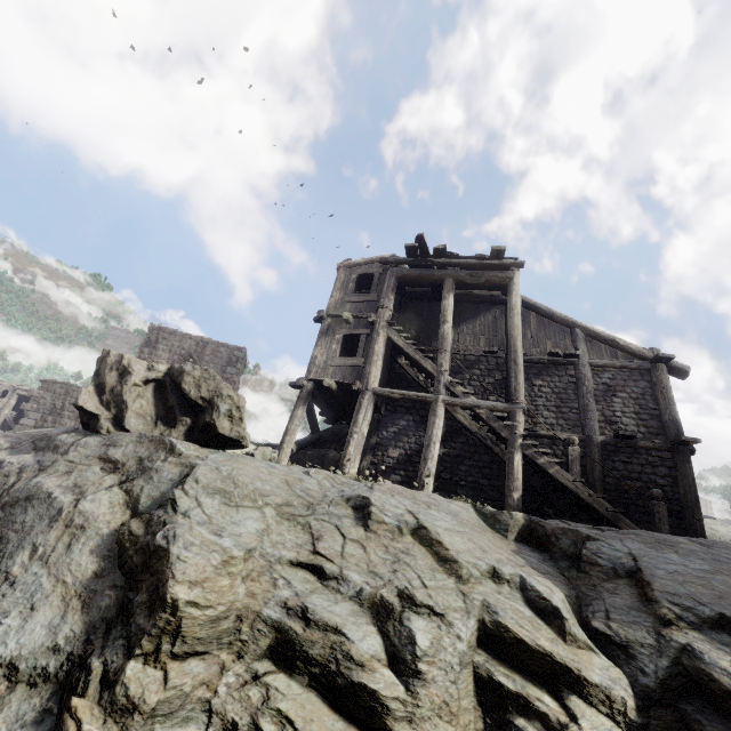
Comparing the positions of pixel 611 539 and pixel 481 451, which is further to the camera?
pixel 481 451

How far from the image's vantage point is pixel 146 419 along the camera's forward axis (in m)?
8.32

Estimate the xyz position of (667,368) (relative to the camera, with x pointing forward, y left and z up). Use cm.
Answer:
(1268, -1048, -10)

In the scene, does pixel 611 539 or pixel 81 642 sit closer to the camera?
pixel 81 642

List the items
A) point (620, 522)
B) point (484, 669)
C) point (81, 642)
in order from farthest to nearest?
point (620, 522) → point (484, 669) → point (81, 642)

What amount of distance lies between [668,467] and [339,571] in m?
11.5

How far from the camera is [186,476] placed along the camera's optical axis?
20.1 feet

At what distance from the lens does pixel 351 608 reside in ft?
16.8

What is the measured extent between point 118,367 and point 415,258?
33.7ft

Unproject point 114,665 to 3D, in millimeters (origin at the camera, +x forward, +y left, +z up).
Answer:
(4125, 2829, -3384)

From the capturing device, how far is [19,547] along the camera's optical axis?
5672 mm

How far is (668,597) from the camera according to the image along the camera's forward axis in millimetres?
5594

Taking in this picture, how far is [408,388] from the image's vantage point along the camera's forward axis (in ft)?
46.9

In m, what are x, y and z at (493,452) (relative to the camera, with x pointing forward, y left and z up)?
(12.48, -4.39, -2.98)

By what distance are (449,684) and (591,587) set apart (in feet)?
11.9

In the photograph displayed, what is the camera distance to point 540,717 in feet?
15.4

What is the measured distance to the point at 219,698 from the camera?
13.8 ft

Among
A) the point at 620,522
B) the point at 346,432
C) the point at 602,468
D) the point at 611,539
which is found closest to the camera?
the point at 611,539

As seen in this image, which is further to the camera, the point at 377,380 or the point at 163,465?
the point at 377,380

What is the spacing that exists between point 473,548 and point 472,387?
8139 millimetres

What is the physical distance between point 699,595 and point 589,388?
27.0 ft

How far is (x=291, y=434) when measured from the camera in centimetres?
1203

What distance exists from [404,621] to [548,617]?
7.58 feet
